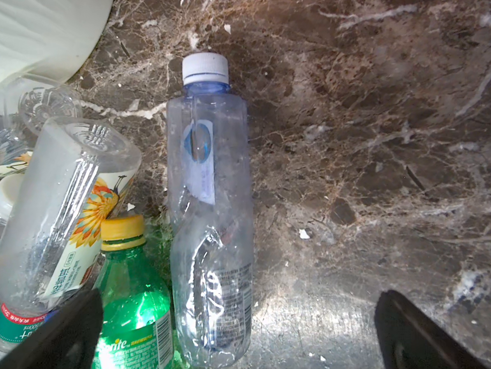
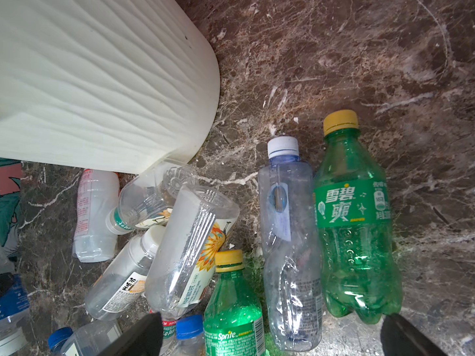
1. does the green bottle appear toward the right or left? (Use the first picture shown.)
left
